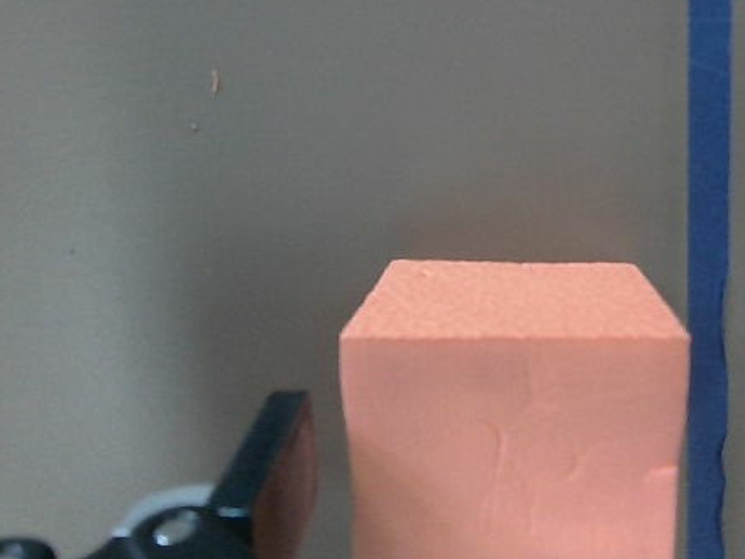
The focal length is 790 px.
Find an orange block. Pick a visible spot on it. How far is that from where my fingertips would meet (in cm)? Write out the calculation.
Where the fingertips would meet: at (548, 412), depth ≈ 15.9 cm
Orange block: at (517, 392), depth ≈ 13.4 cm
Ahead = object depth - fingertip depth = 13.4 - 15.9 = -2.5 cm
Right of the fingertips ≈ -0.7 cm
Down from the fingertips ≈ -1.0 cm
Total distance = √(ahead² + right² + down²) = √((-2.5)² + (-0.7)² + (-1.0)²) = 2.8 cm
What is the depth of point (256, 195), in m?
0.19
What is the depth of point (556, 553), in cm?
13.7
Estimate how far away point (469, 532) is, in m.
0.14
